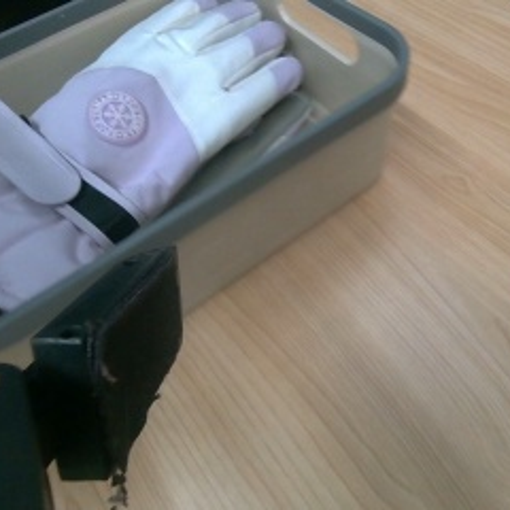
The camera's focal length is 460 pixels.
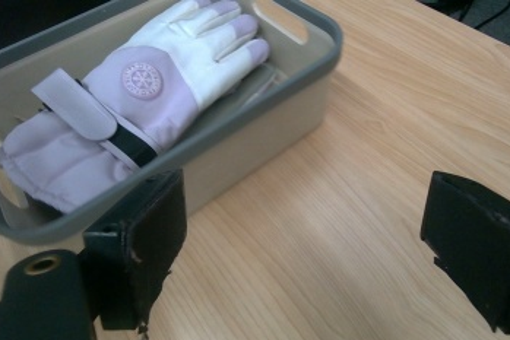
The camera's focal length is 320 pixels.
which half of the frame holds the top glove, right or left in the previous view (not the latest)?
Left
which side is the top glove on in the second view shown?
Left
